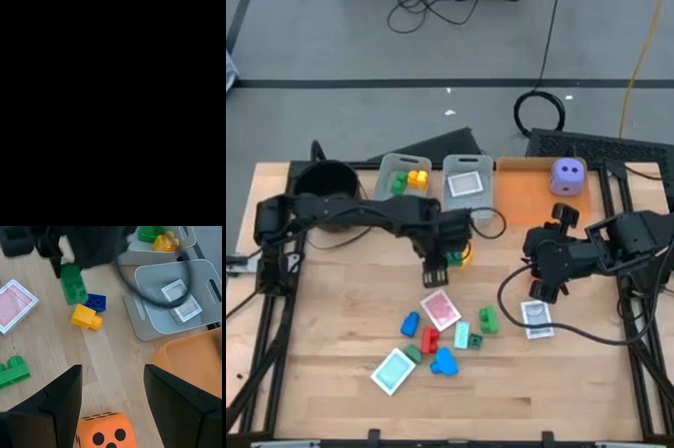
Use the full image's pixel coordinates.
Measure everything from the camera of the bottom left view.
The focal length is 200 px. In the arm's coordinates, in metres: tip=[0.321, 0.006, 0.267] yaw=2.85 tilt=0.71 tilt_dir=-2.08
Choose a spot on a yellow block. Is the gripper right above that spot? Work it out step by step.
Yellow block: pixel (85, 318)
Where the gripper would land: (72, 396)
Error right in the image ≈ 0.016 m
Error up in the image ≈ 0.141 m
Image right, in the arm's axes = (cos(yaw), sin(yaw)) = (cos(2.85), sin(2.85)) = (-0.958, 0.287)
Image up, in the arm's axes = (-sin(yaw), cos(yaw)) = (-0.287, -0.958)
Move = error right × image right + error up × image up = 0.016 × (-0.958, 0.287) + 0.141 × (-0.287, -0.958) = (-0.056, -0.130) m
New position = tip + move = (0.321, 0.006) + (-0.056, -0.130) = (0.265, -0.124) m
Length of the move = √((-0.056)² + (-0.130)²) = 0.142 m
Lined up (within 0.02 m)? 0.142 ≥ 0.02, so no
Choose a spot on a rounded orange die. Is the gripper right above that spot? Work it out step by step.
Rounded orange die: pixel (103, 432)
Where the gripper would land: (72, 396)
Error right in the image ≈ 0.039 m
Error up in the image ≈ -0.052 m
Image right, in the arm's axes = (cos(yaw), sin(yaw)) = (cos(2.85), sin(2.85)) = (-0.958, 0.287)
Image up, in the arm's axes = (-sin(yaw), cos(yaw)) = (-0.287, -0.958)
Move = error right × image right + error up × image up = 0.039 × (-0.958, 0.287) + (-0.052) × (-0.287, -0.958) = (-0.022, 0.061) m
New position = tip + move = (0.321, 0.006) + (-0.022, 0.061) = (0.299, 0.067) m
Length of the move = √((-0.022)² + 0.061²) = 0.065 m
Lined up (within 0.02 m)? 0.065 ≥ 0.02, so no
